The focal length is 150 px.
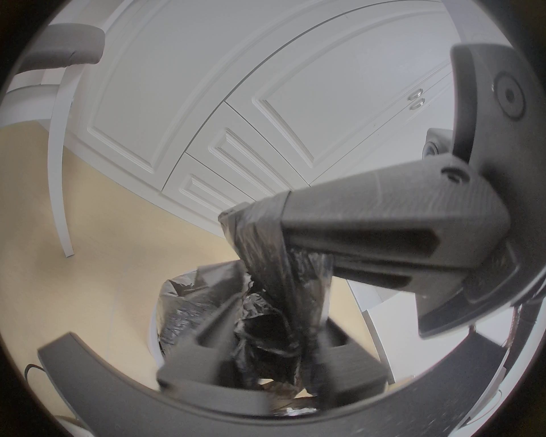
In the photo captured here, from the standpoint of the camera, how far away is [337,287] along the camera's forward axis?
1471 mm

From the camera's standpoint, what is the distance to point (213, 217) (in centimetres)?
56.2

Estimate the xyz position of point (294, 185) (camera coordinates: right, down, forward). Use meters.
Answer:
(0.081, -0.121, 0.532)

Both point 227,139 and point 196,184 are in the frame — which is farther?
point 196,184

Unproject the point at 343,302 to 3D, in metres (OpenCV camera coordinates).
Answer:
(0.769, 0.913, 1.376)

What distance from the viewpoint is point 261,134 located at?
389 mm

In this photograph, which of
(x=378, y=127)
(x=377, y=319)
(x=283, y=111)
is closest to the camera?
(x=283, y=111)

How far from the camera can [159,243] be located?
1.352ft

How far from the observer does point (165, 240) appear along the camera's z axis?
0.438 metres

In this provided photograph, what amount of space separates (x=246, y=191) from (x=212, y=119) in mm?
260

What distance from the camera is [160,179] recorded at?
1.334 ft

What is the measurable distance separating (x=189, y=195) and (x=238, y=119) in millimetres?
302

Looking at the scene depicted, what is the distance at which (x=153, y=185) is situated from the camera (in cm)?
41.2

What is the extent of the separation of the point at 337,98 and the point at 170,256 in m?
0.727

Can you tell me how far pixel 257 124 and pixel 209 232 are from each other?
48.0cm

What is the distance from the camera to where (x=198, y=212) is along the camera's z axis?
1.738ft

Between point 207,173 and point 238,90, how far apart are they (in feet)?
0.851

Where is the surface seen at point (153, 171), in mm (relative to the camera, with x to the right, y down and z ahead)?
(-384, -152, 383)

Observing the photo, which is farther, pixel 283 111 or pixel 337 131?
pixel 337 131

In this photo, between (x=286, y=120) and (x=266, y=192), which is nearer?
(x=286, y=120)

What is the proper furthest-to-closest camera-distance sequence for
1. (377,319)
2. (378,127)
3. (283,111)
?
(377,319)
(378,127)
(283,111)

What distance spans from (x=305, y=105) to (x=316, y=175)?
0.250 meters

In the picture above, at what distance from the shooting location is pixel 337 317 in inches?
41.66
